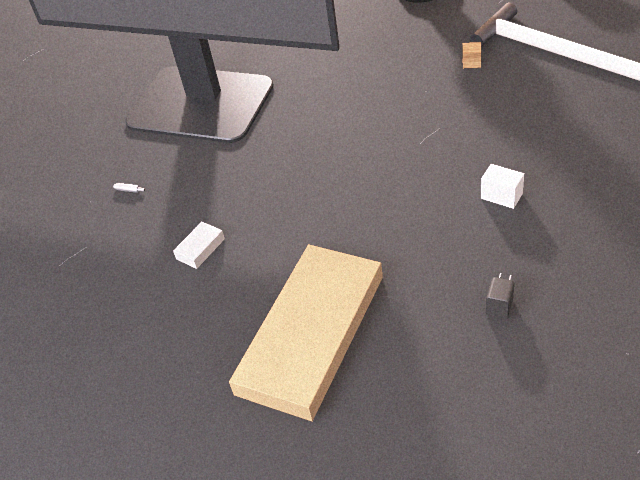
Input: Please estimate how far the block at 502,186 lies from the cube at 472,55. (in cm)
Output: 32.4
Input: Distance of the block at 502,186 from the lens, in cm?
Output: 112.7
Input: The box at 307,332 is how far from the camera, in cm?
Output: 100.9
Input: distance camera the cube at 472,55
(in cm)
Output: 135.4
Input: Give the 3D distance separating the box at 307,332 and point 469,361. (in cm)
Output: 19.9
